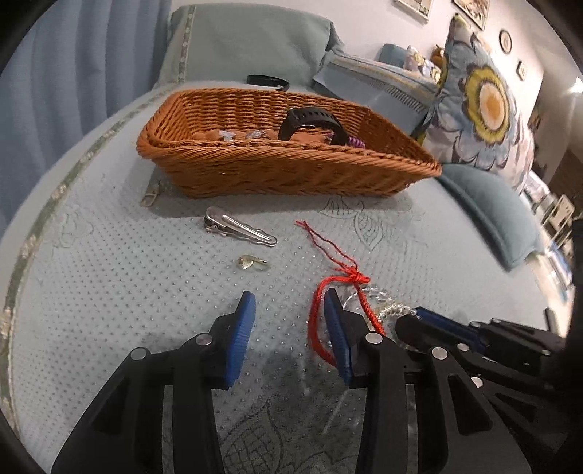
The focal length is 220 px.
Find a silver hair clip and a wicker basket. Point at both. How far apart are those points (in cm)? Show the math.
Silver hair clip: pixel (217, 221), depth: about 15.1 cm
Wicker basket: pixel (239, 167), depth: about 14.7 cm
Offset across the image: about 4.1 cm
Depth offset = 15.1 - 14.7 = 0.4 cm
Distance = sqrt(offset across the image^2 + depth offset^2) = sqrt(4.1^2 + 0.4^2) = 4.1 cm
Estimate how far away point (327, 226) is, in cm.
18.3
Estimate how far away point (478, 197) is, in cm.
30.2
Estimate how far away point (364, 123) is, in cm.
29.6
